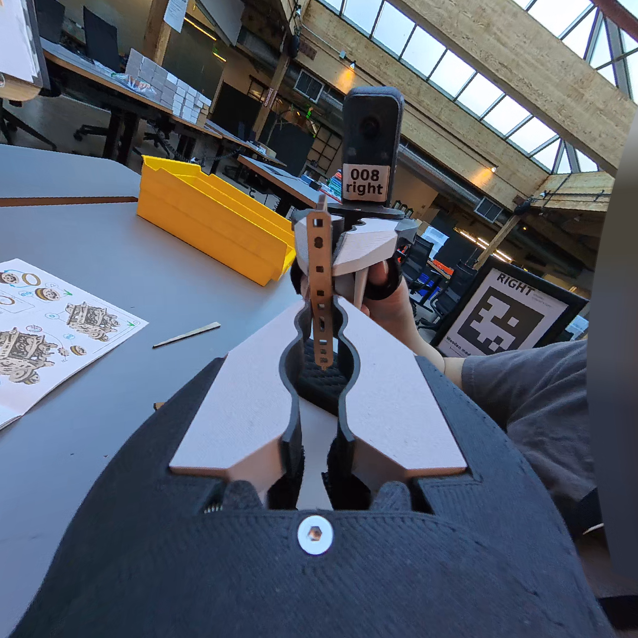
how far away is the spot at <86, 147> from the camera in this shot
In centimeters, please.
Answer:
about 310.3cm
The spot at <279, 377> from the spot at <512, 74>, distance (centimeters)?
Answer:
about 499.5cm
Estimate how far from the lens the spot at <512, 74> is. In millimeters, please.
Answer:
about 3511mm
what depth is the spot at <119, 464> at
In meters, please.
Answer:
about 0.065m
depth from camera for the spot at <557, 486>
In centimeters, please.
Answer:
about 27.8cm
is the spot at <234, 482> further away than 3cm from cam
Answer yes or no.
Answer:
yes
